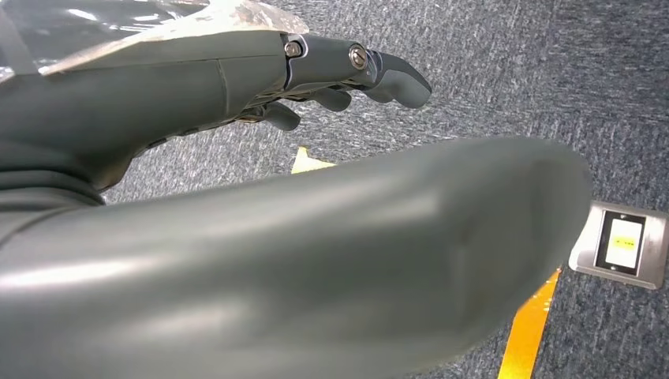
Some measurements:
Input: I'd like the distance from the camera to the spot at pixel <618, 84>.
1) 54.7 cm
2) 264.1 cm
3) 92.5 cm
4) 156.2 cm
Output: 1
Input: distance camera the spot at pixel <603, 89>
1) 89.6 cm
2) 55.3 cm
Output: 2
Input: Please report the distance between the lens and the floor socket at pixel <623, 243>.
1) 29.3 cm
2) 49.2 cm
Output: 2
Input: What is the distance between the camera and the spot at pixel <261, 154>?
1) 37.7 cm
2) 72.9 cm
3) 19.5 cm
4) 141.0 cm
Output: 2
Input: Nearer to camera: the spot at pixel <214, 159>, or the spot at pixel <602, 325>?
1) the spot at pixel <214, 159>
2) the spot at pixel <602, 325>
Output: 2
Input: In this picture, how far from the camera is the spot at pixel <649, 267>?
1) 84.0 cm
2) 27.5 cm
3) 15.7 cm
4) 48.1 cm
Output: 4
